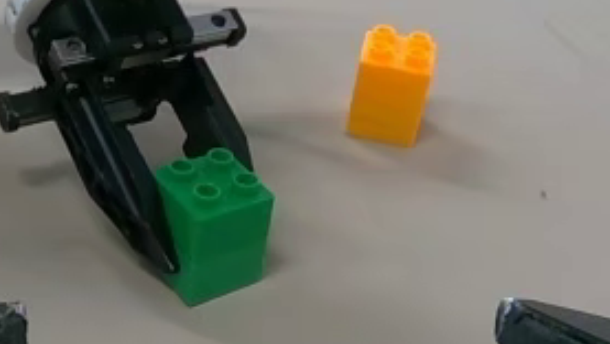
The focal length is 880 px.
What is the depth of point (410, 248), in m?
0.33
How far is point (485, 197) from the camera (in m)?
0.36
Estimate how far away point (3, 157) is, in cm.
35.6
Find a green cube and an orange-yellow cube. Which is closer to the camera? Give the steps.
Green cube: at (219, 203), depth ≈ 28.1 cm
Orange-yellow cube: at (395, 69), depth ≈ 36.0 cm
Compare the depths: 28.1 < 36.0
Closer to the camera: green cube
